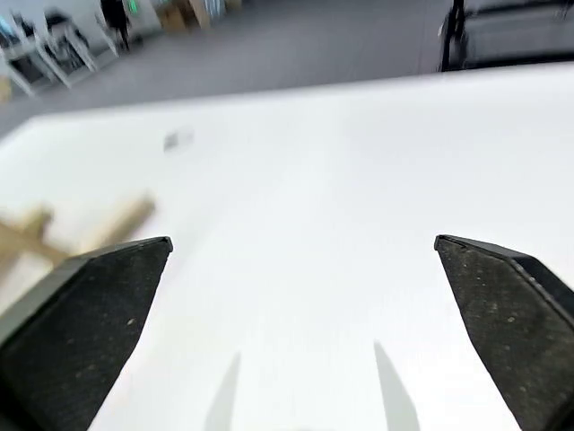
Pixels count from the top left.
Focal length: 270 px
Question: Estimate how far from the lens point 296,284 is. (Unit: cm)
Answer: around 23.8 centimeters

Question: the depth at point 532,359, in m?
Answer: around 0.063 meters

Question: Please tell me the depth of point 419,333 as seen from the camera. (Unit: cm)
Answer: around 19.4 centimeters

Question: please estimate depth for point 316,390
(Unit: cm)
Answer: around 18.7 centimeters

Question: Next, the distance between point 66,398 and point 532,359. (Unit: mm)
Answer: around 106 millimeters

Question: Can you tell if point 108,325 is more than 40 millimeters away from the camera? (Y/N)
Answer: Y

